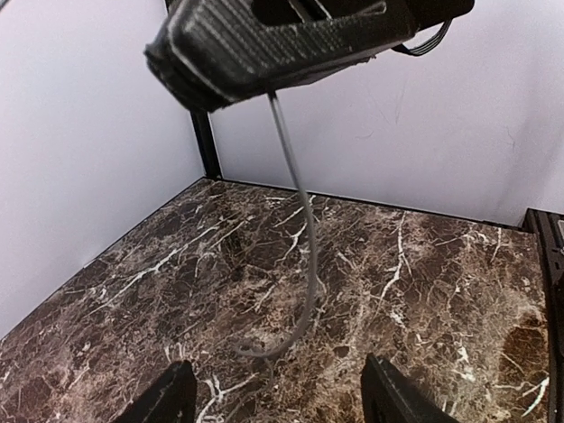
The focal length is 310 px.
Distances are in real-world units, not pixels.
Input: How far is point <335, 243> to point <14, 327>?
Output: Roughly 0.584 metres.
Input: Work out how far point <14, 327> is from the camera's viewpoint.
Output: Roughly 0.381 metres.
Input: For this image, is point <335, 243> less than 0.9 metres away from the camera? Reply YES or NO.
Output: YES.
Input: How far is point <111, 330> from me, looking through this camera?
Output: Roughly 0.358 metres.
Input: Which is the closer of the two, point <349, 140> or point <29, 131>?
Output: Point <29, 131>.
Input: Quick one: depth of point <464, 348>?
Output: Roughly 0.273 metres.
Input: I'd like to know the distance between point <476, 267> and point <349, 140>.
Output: Roughly 0.328 metres.
